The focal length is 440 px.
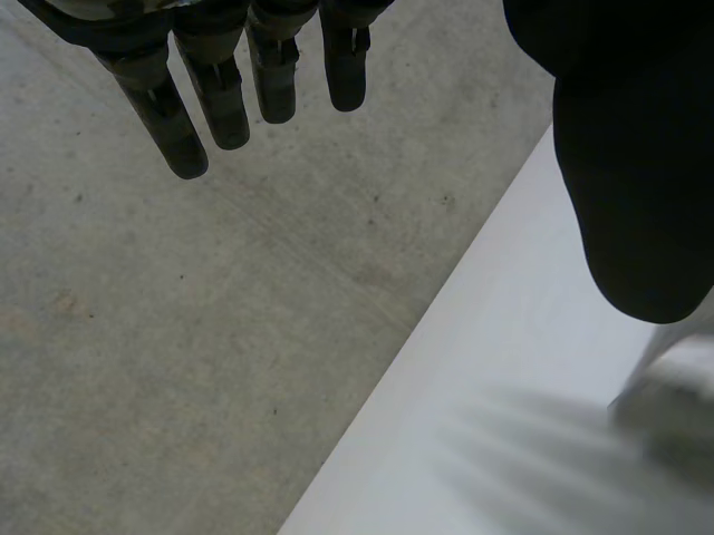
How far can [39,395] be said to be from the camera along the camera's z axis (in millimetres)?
550

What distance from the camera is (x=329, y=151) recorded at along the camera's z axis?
0.68 m

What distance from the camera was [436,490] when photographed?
1.113ft

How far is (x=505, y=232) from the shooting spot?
606 mm

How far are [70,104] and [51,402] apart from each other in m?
0.40

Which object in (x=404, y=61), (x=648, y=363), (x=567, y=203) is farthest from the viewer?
(x=404, y=61)

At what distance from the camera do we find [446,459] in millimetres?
355

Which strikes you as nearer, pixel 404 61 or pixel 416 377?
pixel 416 377

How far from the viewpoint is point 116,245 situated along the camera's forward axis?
59.2 centimetres

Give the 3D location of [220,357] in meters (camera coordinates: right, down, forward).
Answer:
(-0.191, 0.119, 0.607)

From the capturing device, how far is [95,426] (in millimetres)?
561

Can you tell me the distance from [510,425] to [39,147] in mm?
664

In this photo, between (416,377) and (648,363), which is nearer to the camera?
(648,363)

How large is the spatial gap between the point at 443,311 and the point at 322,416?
0.752 feet

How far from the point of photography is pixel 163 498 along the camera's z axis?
1.866 ft

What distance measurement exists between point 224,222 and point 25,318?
27.9 cm

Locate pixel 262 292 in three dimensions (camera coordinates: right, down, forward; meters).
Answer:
(-0.137, 0.031, 0.631)

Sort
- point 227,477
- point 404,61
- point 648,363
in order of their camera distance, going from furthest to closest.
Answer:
point 404,61, point 227,477, point 648,363

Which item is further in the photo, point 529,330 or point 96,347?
point 96,347

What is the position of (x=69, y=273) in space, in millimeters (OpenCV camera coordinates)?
(-382, 3, 575)

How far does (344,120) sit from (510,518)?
0.59 meters

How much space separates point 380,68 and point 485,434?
60.2 cm

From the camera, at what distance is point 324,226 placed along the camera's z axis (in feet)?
2.18
